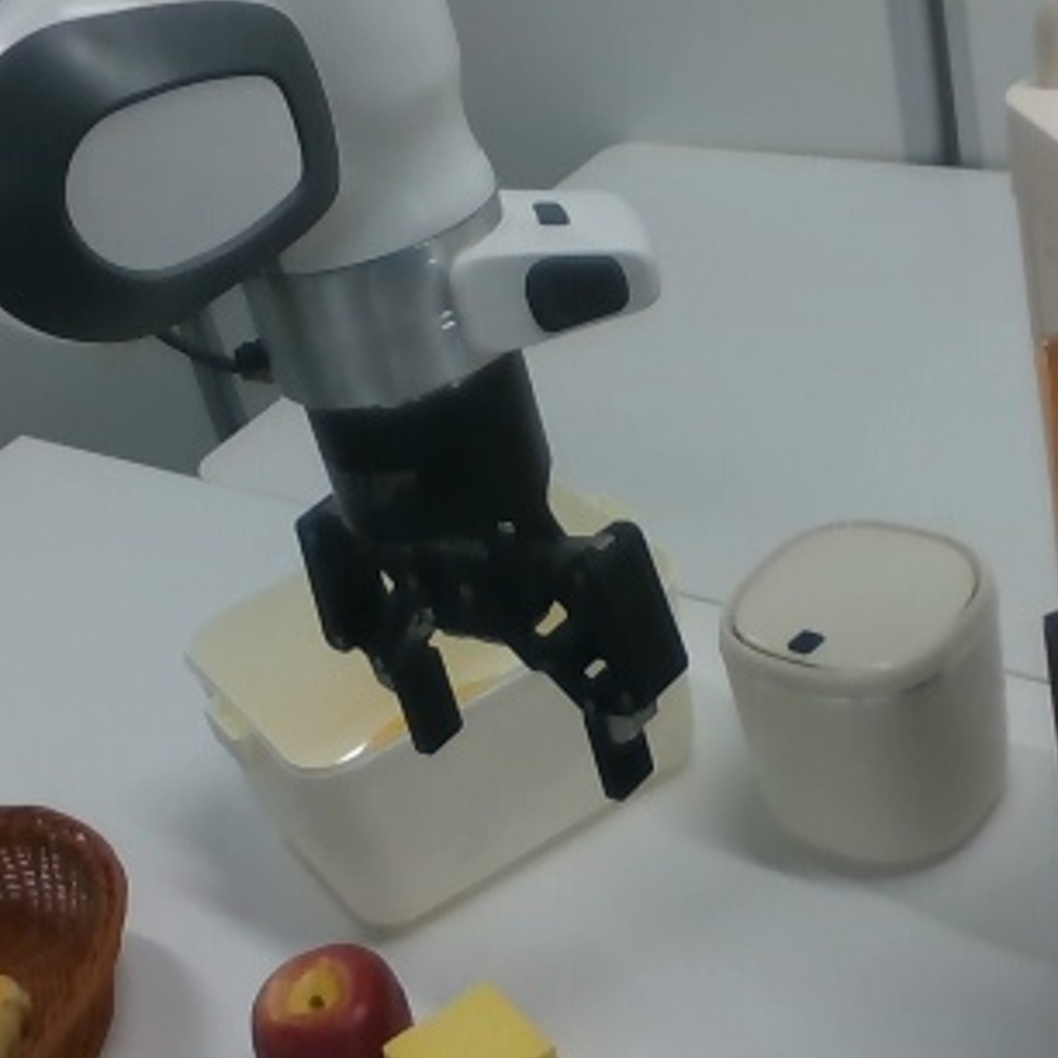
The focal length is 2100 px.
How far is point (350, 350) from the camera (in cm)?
64.7
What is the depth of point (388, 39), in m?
0.61
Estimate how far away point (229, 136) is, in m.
0.57
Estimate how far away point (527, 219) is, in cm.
66.4
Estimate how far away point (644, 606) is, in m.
0.69
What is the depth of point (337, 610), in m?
0.77
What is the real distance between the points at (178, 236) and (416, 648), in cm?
24.6
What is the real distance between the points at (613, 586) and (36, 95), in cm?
24.2
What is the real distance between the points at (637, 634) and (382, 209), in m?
0.16
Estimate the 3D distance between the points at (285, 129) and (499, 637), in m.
0.20
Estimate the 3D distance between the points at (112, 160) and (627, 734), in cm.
27.1
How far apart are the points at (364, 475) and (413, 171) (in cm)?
10.4
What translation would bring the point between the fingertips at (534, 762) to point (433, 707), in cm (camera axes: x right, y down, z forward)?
-3.8, -1.9, 2.0
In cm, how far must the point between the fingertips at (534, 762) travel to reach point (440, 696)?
4.8
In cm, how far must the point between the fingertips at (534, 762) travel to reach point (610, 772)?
5.1
